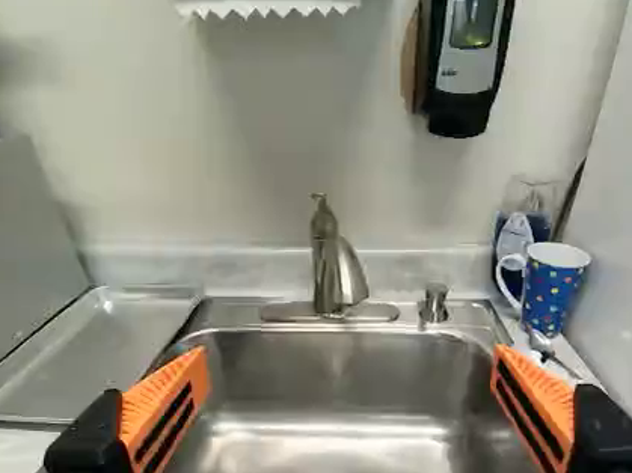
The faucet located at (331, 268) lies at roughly 43 cm from the camera.
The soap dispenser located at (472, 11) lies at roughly 47 cm from the camera.
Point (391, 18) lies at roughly 57 cm from the camera.
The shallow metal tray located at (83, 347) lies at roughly 62 cm from the camera.
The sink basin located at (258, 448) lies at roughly 63 cm from the camera.
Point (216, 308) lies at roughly 70 cm from the camera.
